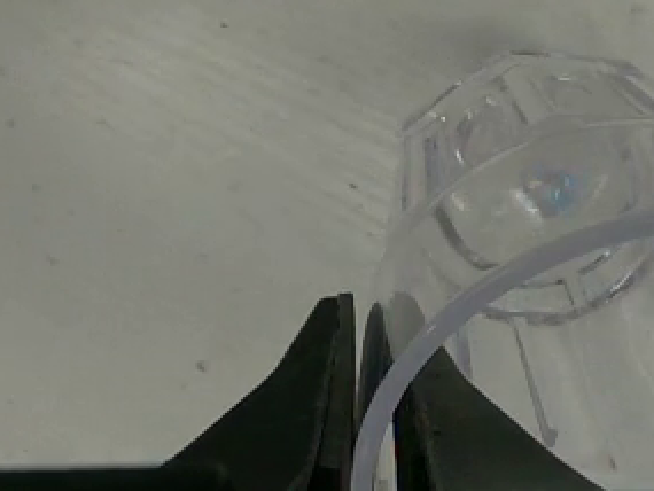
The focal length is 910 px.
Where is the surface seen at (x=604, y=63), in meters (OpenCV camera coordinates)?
(0.074, -0.049, 0.234)

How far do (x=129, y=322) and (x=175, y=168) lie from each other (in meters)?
0.054

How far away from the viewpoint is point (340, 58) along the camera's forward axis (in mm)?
249

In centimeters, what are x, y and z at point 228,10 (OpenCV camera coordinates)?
(-2.8, -6.6, 25.2)

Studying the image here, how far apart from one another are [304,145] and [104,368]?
102 millimetres

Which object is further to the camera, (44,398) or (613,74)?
(44,398)

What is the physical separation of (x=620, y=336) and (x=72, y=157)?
0.168m

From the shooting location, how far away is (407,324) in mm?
120

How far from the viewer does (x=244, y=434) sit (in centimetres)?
8.7

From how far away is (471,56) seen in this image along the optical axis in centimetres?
24.2

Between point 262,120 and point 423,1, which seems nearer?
point 423,1

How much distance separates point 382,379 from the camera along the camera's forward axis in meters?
0.103

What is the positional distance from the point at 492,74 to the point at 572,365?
0.265 feet

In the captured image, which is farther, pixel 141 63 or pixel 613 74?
pixel 141 63

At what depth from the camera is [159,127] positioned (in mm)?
268

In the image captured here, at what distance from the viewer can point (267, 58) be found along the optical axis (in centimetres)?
25.4

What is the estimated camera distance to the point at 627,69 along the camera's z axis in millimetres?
233
